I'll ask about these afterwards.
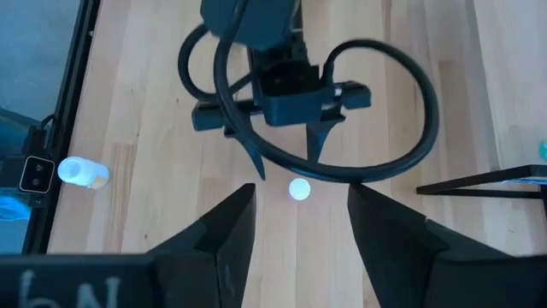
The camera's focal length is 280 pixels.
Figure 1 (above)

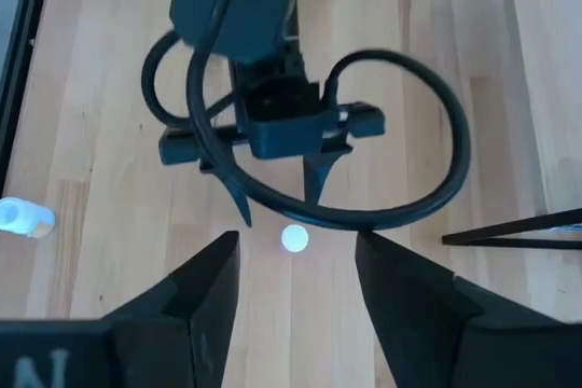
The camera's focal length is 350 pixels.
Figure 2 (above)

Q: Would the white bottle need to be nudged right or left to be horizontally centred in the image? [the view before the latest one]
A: right
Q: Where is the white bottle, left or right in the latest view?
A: left
